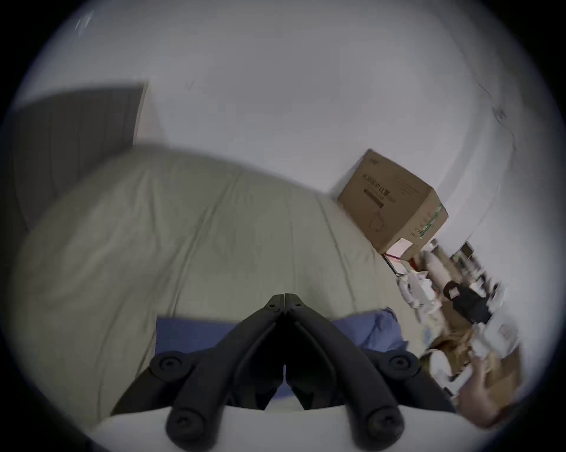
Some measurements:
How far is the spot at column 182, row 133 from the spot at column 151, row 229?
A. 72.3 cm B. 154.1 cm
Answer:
A
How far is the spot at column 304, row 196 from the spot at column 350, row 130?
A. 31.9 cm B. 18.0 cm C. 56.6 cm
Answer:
C
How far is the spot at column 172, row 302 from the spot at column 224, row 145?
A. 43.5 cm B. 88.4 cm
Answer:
B
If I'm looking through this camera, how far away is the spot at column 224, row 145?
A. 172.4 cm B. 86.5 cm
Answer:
B
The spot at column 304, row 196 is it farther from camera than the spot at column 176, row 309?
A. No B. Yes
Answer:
B
